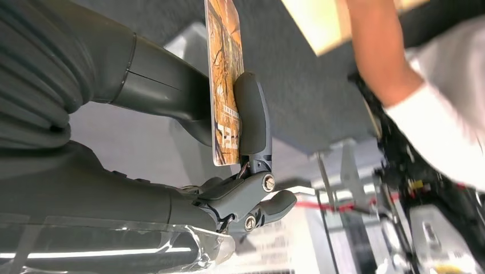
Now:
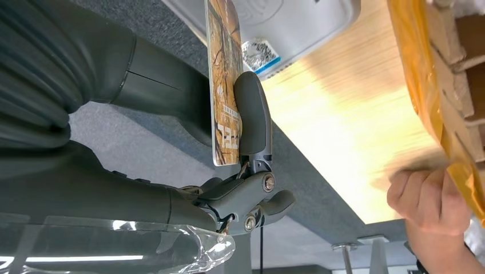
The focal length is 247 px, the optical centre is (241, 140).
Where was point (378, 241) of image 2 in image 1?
[347, 144]
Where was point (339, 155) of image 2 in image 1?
out of view
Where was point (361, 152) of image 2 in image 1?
out of view
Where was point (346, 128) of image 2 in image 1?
out of view
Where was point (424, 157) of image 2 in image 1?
out of view
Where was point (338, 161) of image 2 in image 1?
out of view
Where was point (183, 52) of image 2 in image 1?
out of view
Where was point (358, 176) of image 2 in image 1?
out of view
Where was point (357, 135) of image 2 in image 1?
out of view
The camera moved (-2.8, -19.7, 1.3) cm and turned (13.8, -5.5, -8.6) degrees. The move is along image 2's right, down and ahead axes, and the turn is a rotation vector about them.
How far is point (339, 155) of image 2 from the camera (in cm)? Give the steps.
In image 1: out of view, so can't triangulate
Depth ≈ 31.5 cm
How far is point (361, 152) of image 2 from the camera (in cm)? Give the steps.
In image 1: out of view, so can't triangulate
Depth ≈ 30.9 cm
